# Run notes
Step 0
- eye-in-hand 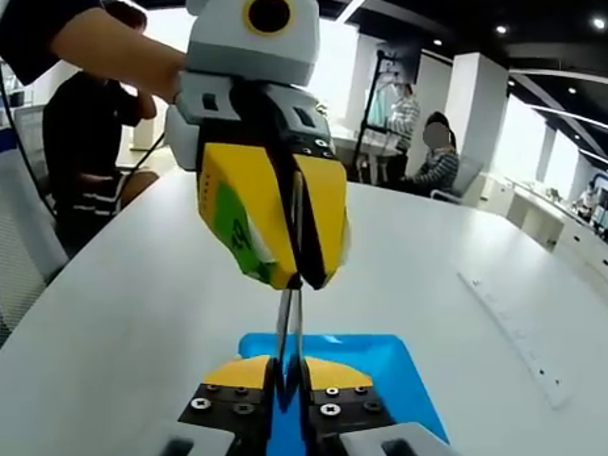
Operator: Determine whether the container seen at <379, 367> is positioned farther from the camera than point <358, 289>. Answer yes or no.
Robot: no
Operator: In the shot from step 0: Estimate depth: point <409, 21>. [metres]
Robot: 3.03 m
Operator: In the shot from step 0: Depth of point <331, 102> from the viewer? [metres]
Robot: 3.92 m
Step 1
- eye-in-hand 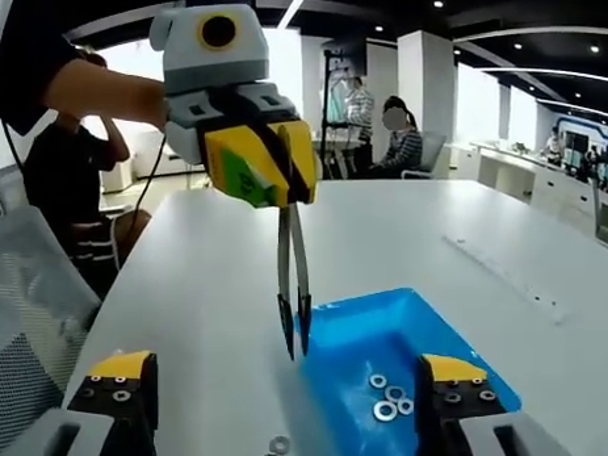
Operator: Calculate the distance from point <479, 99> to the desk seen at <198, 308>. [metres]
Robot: 5.77 m
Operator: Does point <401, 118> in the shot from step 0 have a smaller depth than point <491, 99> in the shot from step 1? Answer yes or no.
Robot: yes
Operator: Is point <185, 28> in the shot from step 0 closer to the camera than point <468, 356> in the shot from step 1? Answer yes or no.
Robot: no
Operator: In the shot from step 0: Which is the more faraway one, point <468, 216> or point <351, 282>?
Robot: point <468, 216>
